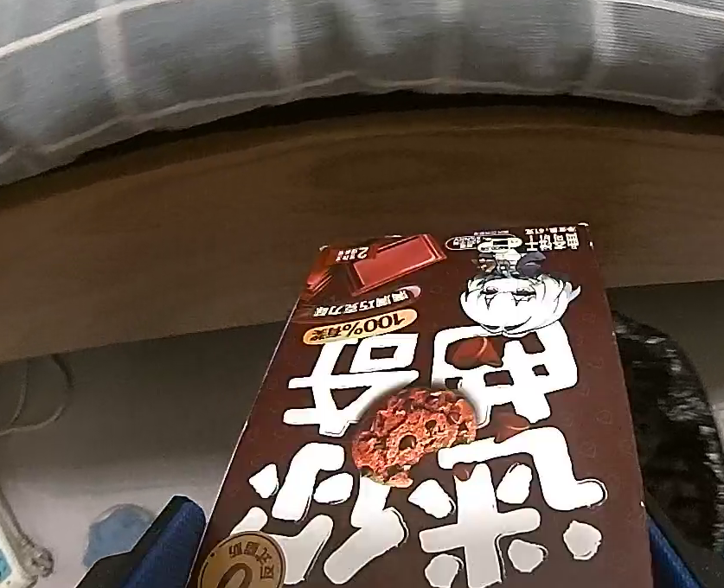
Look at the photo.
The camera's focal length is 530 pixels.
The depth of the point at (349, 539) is 0.093m.
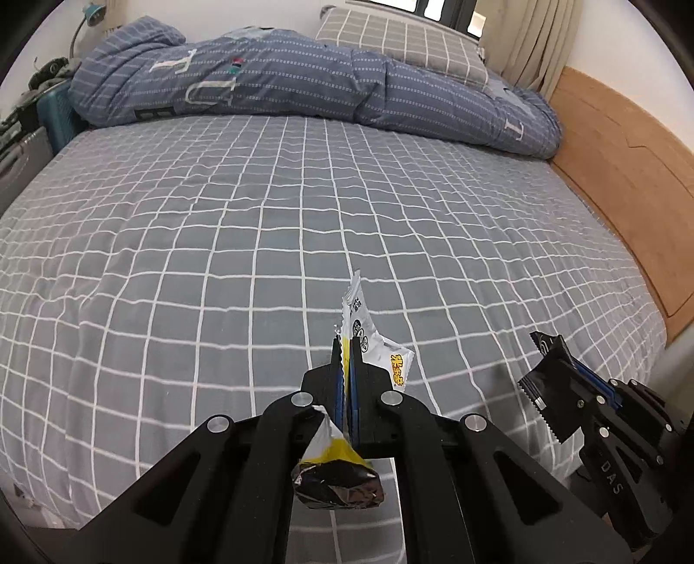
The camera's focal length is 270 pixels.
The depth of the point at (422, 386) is 0.210m.
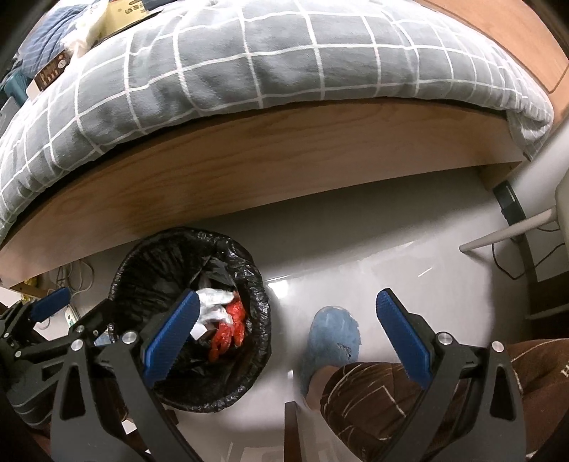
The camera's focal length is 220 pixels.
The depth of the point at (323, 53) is 0.117m.
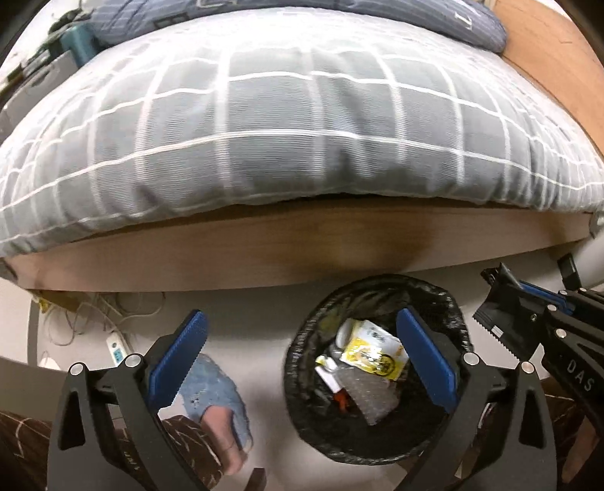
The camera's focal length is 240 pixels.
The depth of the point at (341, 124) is 0.107m.
